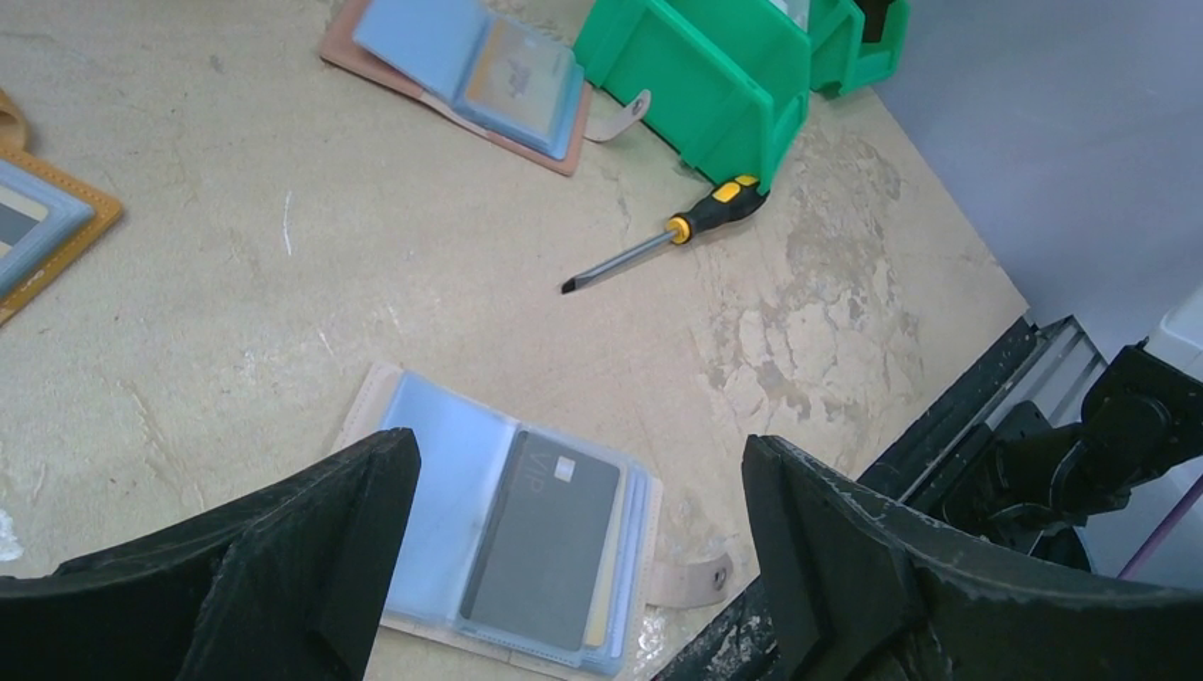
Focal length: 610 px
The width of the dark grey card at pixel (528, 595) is 2.1 in.
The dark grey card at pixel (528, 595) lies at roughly 10.1 in from the camera.
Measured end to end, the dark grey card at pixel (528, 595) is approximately 3.3 in.
